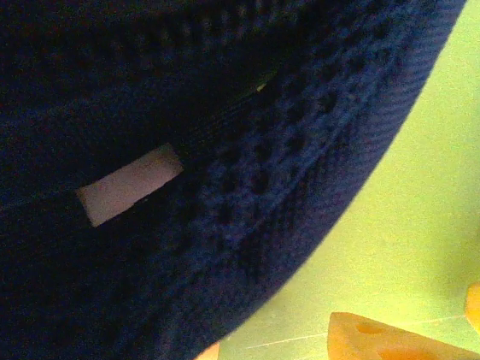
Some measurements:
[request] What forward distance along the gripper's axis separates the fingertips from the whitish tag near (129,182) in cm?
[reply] 0.6 cm
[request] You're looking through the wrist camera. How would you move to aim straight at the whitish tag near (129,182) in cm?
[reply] left by 3.2 cm, up by 4.2 cm
